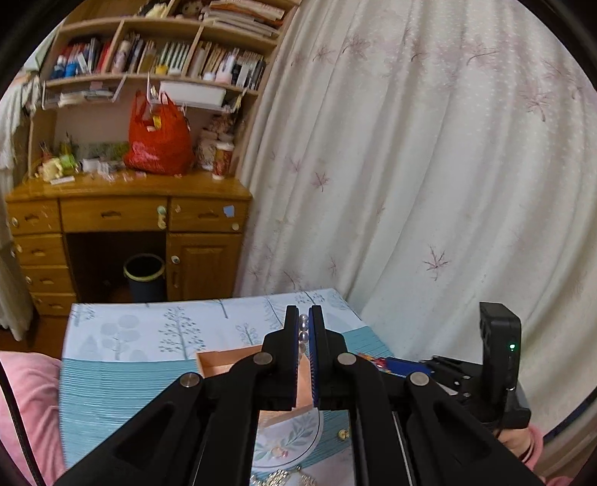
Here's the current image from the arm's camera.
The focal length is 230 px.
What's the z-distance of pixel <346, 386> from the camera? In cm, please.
6.6
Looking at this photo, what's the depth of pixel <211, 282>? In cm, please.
108.0
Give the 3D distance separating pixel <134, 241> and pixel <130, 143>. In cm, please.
57.9
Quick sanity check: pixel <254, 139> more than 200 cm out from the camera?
no
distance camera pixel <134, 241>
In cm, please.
109.5
